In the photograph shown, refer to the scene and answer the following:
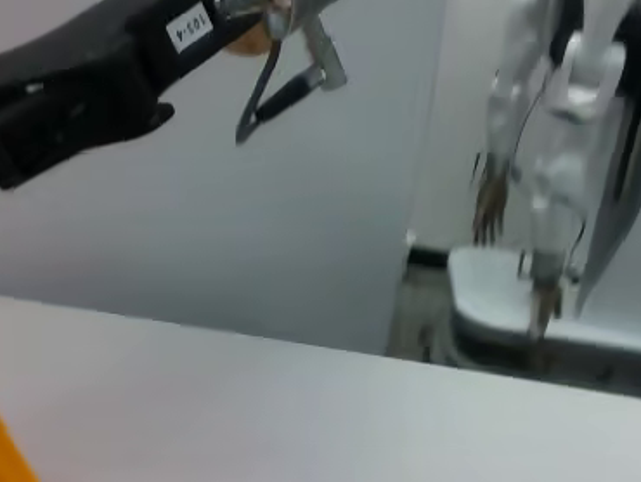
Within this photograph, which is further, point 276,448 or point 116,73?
point 276,448

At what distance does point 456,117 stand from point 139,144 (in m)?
1.836

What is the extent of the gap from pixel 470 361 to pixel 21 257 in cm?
132.5

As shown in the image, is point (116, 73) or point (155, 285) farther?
point (155, 285)

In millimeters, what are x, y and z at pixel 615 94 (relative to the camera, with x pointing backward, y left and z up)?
(-1885, -527, 262)

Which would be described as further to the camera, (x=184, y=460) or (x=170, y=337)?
(x=170, y=337)

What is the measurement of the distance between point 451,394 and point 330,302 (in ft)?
0.580

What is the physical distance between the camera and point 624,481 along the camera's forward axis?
676 millimetres

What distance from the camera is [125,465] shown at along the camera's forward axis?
0.623 meters

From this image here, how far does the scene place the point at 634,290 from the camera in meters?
2.020

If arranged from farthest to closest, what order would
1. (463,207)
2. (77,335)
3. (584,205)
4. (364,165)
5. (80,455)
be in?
(463,207) → (584,205) → (364,165) → (77,335) → (80,455)

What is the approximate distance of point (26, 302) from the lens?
799mm

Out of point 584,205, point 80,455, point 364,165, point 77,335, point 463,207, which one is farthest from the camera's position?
point 463,207

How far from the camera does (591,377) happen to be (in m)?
2.043

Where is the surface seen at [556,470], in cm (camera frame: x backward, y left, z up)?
(-67.6, -15.1, -14.7)

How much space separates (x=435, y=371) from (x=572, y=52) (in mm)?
1139

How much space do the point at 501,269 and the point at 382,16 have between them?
149.8cm

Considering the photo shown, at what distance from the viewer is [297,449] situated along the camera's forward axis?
0.659 m

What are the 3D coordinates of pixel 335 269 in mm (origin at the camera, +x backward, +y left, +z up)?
(-884, -12, -24)

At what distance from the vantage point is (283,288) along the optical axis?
885 millimetres

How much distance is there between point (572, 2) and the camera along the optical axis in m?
1.908

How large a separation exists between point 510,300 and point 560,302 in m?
0.134

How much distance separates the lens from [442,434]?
2.292 ft
